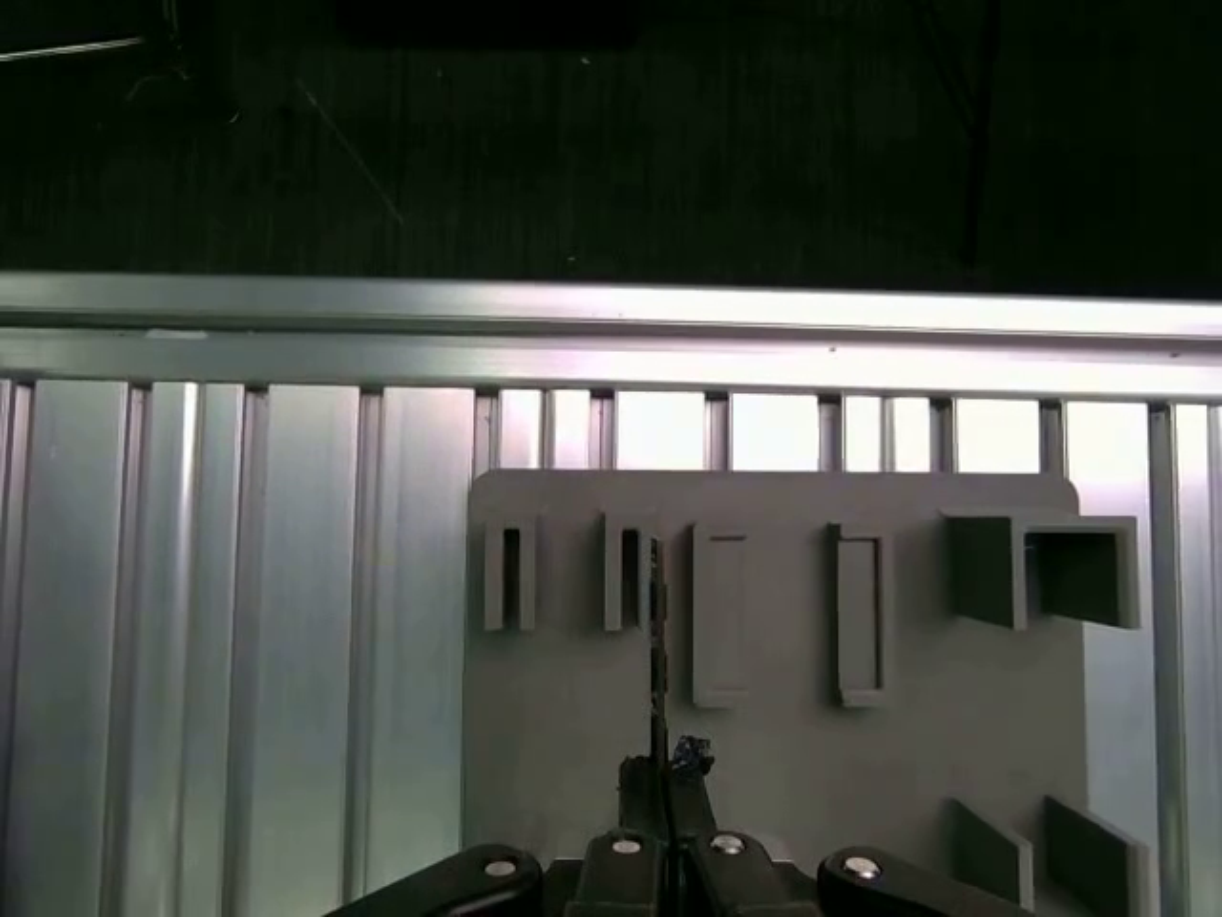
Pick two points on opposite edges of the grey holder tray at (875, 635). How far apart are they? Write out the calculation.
Real span ≈ 20.8 cm
Edges: (464, 685), (1083, 696)
Span in pixels = √((1083 − 464)² + (696 − 685)²) = 619 px
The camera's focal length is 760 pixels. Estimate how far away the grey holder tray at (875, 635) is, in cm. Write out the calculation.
Distance from the camera = focal length × real span / span in pixels = 760 × 20.8 / 619 = 25.5 cm
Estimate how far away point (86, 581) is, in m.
0.25
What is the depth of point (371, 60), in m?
1.09
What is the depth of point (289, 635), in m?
0.25
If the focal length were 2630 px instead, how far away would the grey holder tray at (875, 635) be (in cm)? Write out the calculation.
Distance from the camera = focal length × real span / span in pixels = 2630 × 20.8 / 619 = 88.4 cm
